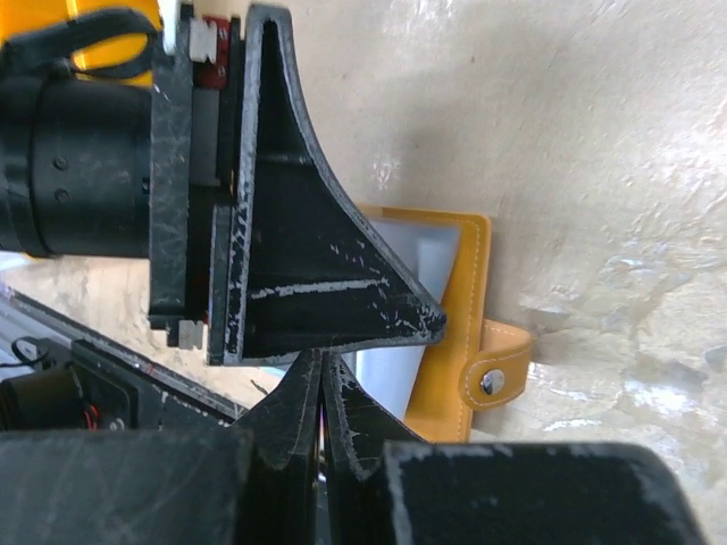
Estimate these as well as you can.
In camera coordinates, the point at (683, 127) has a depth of 170 millimeters.
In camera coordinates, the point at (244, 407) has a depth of 325 millimeters.
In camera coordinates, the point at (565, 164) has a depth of 193 millimeters.
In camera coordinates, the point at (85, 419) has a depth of 435 millimeters.
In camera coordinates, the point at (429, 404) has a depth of 214 millimeters.
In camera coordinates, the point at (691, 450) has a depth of 178 millimeters.
